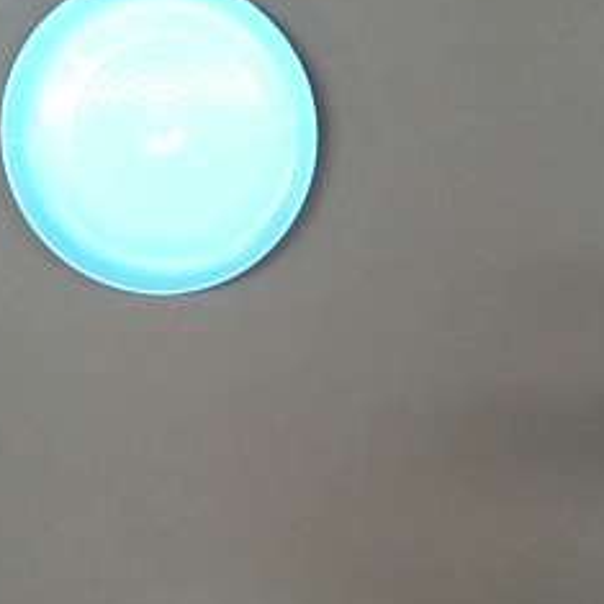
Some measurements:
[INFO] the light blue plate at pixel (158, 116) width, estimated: 18.5 cm
